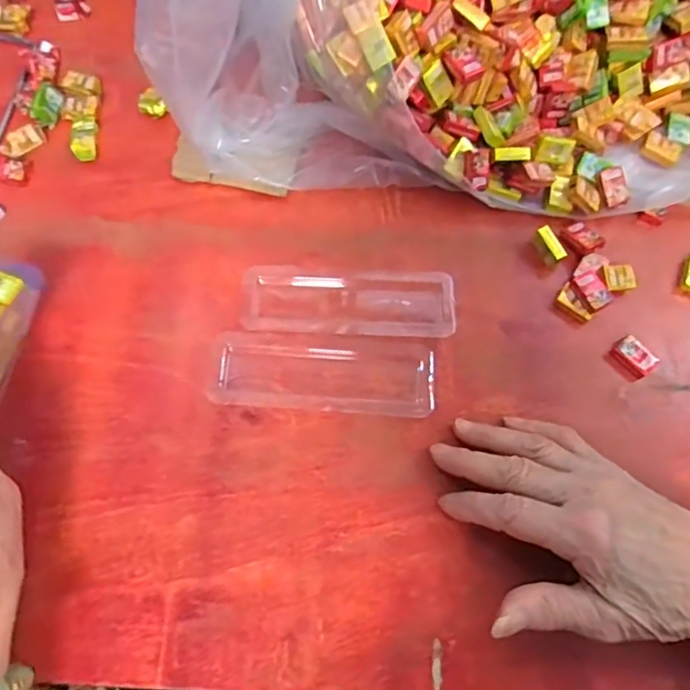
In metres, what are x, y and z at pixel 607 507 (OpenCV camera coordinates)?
(0.130, 0.081, 0.279)

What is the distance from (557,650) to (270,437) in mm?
200

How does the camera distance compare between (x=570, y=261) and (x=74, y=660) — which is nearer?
(x=74, y=660)

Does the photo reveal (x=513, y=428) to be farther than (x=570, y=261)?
No

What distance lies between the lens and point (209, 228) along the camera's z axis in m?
0.383

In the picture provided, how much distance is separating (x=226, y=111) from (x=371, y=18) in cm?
10.8

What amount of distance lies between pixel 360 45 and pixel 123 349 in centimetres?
24.3

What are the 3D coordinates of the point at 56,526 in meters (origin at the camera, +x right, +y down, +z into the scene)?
(-0.164, 0.103, 0.313)

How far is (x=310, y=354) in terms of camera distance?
35.8 centimetres

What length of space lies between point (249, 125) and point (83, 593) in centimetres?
30.9

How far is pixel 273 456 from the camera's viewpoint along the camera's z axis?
0.335 meters

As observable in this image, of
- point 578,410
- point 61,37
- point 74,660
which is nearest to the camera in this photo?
point 74,660

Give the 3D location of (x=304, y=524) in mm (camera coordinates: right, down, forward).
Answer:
(-23, 104, 322)

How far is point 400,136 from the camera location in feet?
1.223

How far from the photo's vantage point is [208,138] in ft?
1.173

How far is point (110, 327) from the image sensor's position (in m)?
0.358

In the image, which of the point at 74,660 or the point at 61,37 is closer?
the point at 74,660

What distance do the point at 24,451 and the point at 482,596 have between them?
0.916 feet

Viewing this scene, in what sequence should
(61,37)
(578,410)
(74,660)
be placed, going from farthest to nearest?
(61,37)
(578,410)
(74,660)

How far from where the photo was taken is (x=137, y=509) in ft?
1.044

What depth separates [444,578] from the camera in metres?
0.319

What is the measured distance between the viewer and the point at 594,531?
0.887 feet

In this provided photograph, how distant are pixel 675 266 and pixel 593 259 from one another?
6.2 centimetres
